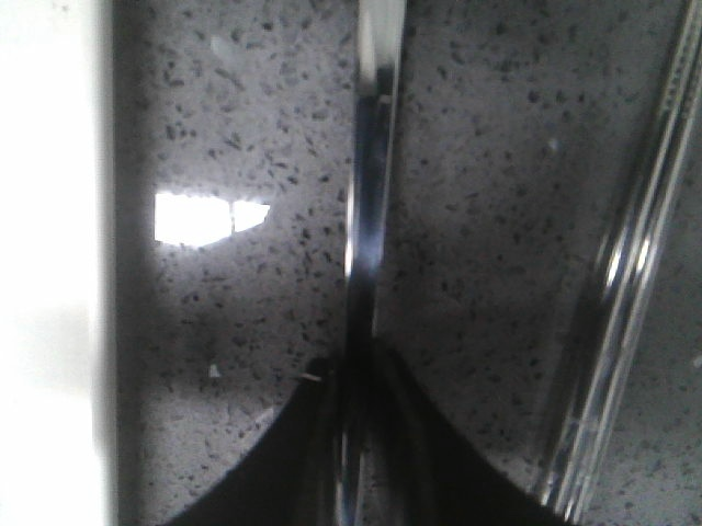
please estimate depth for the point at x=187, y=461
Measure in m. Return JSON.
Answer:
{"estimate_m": 0.129}
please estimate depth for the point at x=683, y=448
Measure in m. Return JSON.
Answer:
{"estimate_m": 0.133}
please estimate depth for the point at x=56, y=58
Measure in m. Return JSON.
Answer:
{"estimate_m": 0.101}
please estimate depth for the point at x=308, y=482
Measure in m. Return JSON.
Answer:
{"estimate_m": 0.070}
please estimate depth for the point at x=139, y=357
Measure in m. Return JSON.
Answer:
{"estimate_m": 0.120}
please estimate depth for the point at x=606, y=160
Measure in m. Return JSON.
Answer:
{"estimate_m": 0.111}
